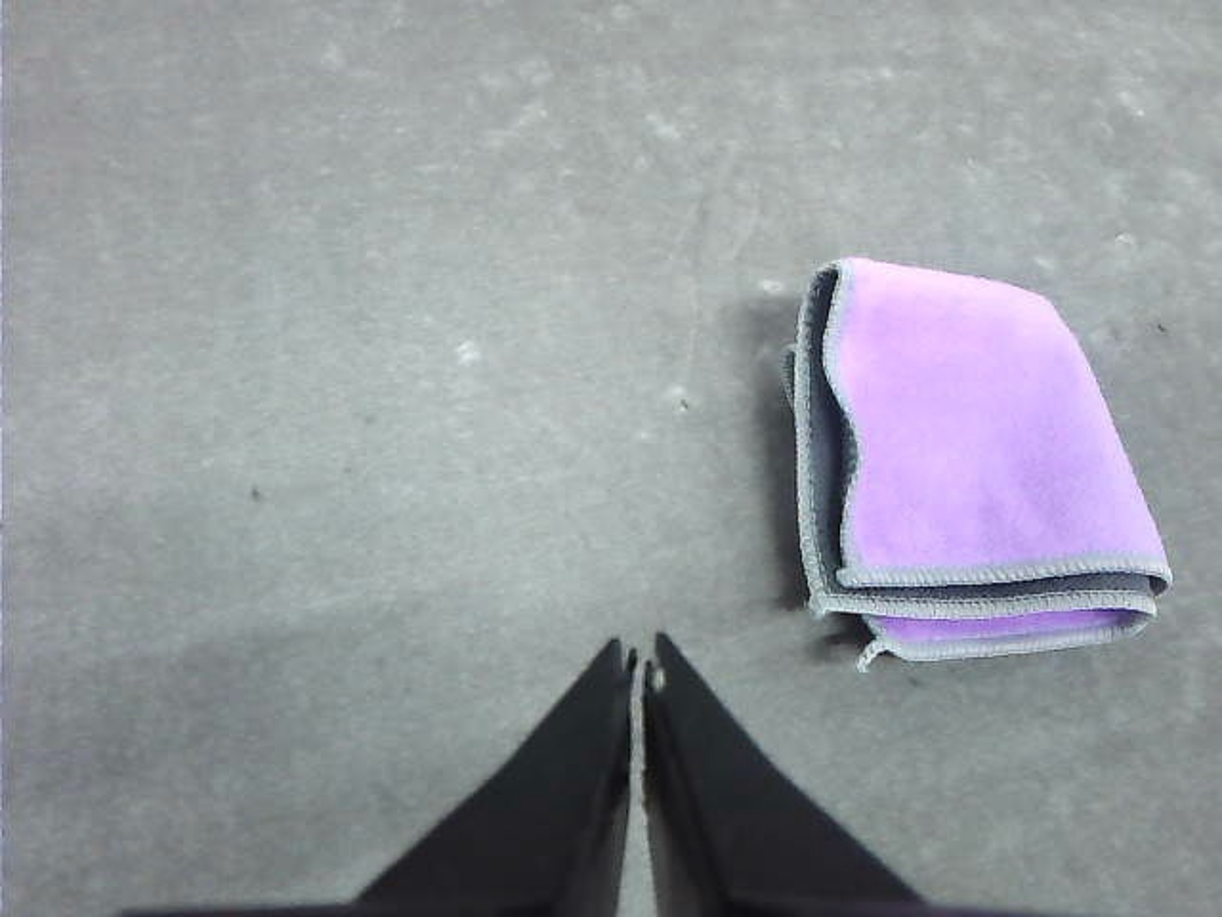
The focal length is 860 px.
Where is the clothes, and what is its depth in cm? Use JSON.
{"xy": [974, 459], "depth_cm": 29.6}
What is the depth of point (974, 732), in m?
0.280
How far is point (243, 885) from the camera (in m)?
0.228
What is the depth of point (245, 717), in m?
0.246
